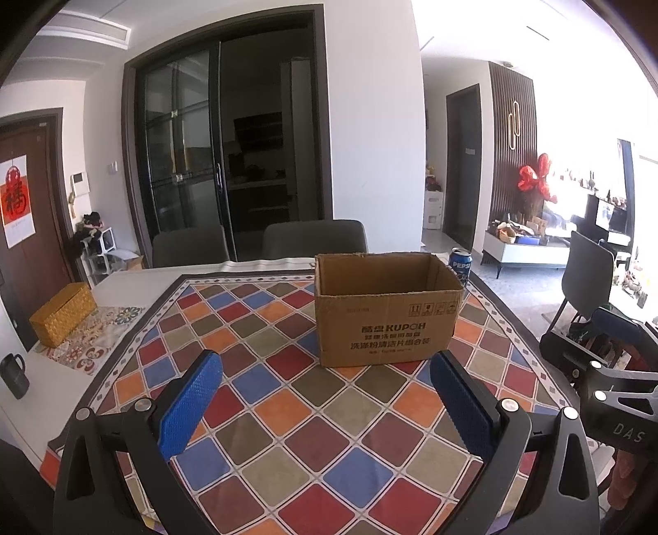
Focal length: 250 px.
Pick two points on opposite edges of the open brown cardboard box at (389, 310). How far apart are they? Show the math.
Real size: about 20.5 cm
Edge pixels: (389, 252), (389, 364)
Size in the image = 364 - 252 = 112 px
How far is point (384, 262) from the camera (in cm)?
47.4
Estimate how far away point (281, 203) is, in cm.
257.3
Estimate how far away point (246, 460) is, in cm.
26.1
